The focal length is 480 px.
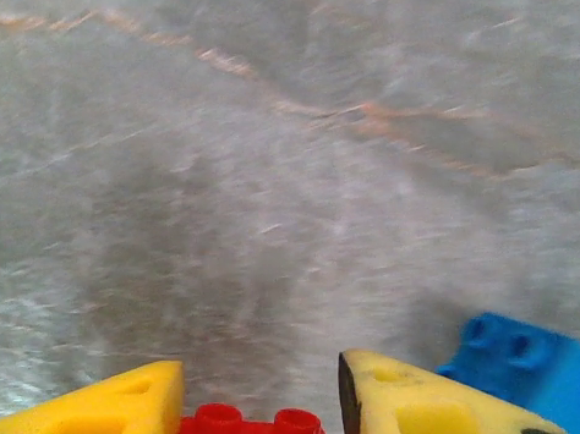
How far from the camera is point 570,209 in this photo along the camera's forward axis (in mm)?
152

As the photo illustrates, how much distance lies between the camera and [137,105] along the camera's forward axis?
117mm

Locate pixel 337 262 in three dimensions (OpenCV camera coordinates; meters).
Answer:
(0.013, 0.012, 0.132)

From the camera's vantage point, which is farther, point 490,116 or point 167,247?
point 490,116

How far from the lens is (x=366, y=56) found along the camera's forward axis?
13.3 cm

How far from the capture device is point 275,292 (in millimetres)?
127

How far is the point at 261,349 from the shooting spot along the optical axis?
126 mm

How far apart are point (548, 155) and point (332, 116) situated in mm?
70

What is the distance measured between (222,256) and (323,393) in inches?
1.82

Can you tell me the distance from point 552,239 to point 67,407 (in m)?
0.14

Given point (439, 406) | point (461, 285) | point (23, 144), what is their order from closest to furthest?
point (439, 406), point (23, 144), point (461, 285)

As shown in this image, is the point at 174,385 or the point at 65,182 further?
the point at 65,182

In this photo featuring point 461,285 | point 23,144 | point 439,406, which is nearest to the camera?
point 439,406

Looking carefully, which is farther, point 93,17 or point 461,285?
point 461,285

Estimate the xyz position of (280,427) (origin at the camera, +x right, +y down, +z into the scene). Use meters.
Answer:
(-0.002, 0.040, 0.092)

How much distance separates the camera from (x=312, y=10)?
0.13 m

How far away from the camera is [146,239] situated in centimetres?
11.8

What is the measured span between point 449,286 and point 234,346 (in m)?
0.06

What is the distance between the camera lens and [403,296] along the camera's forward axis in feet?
0.45

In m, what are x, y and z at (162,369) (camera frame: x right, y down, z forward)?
(-0.022, 0.027, 0.084)

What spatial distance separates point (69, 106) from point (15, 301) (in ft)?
0.16

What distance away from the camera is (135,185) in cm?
11.7

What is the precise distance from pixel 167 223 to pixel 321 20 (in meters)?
0.07
